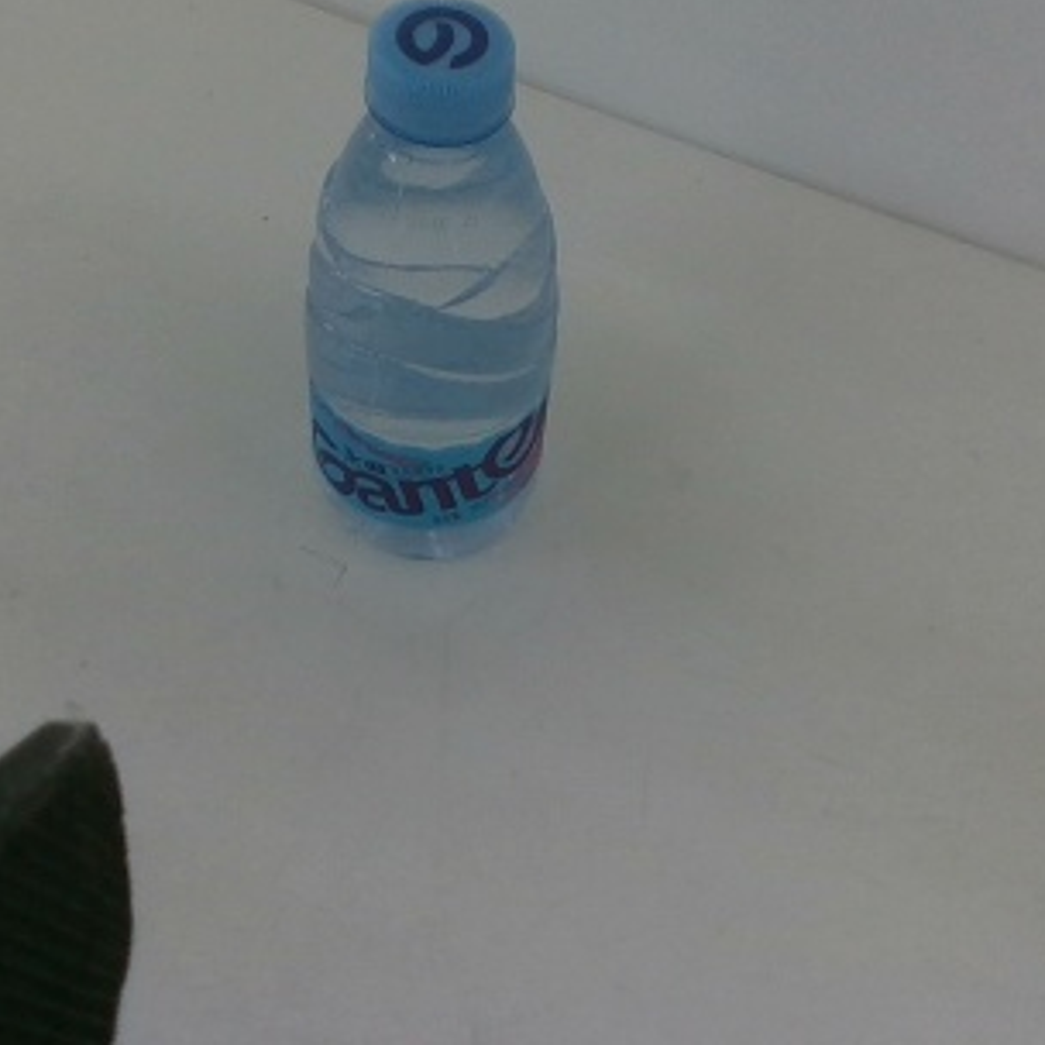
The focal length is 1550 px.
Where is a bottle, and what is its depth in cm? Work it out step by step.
Pixel: (438, 293)
Edges: (307, 276), (558, 276)
Size in pixels = 558 - 307 = 251 px
Actual size ~ 6.2 cm
Depth = focal length * actual size / size in pixels = 1550 * 6.2 / 251 = 38.3 cm
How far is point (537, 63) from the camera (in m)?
0.56
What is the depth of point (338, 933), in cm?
37.8
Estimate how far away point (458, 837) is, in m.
0.40
